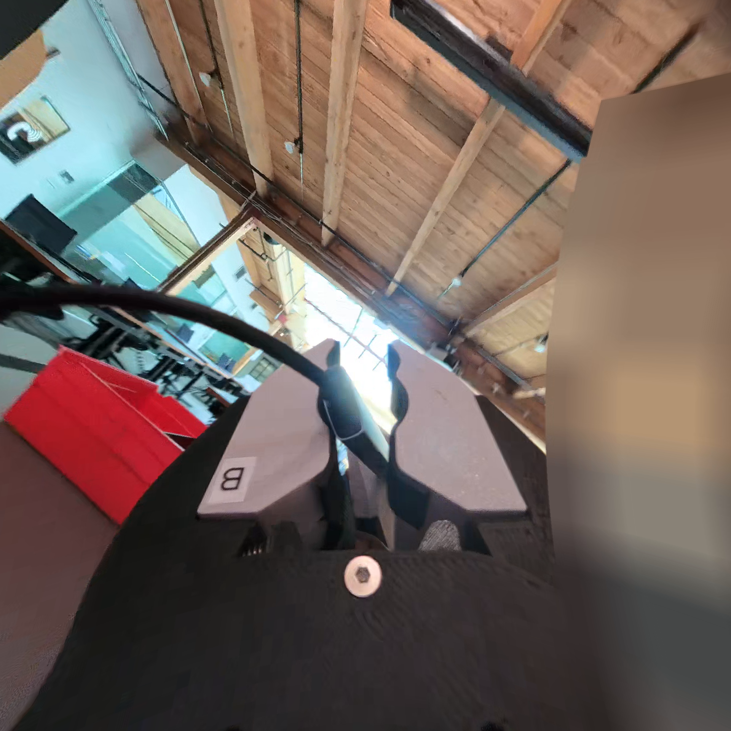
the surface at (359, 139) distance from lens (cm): 313
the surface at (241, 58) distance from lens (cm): 301
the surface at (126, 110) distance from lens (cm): 421
